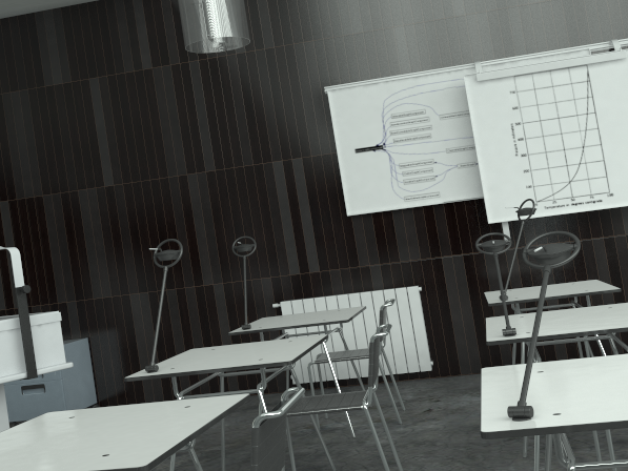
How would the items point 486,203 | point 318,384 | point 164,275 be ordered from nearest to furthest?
point 164,275 < point 486,203 < point 318,384

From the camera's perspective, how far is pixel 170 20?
7.30 metres

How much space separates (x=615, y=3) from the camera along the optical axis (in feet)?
22.0

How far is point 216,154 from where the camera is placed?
7213 mm

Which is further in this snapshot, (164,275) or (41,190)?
(41,190)

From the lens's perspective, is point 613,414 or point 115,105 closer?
point 613,414

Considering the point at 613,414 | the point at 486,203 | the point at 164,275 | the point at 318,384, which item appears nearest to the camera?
the point at 613,414

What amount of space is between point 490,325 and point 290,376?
10.7 ft

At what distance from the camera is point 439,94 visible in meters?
6.88

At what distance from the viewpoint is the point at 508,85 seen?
6.61 metres

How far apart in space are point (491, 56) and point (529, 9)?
431 mm

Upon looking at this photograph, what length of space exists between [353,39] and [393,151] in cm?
92

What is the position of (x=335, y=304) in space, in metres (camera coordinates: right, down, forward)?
(0.16, 0.51, 6.98)

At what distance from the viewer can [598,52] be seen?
6.72 m

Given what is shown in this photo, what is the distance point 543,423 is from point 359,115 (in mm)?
5140

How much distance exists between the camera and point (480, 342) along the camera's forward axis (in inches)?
271

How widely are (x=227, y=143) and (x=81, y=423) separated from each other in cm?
461

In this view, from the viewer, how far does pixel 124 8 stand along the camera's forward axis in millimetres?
7373

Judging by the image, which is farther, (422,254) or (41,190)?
(41,190)

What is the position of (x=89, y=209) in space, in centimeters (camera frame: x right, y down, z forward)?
(-179, -21, 740)

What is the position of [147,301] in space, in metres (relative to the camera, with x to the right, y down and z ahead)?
(-1.31, 0.52, 7.33)

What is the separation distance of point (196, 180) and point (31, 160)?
1407 millimetres

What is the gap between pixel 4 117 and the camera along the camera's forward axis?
7537 mm
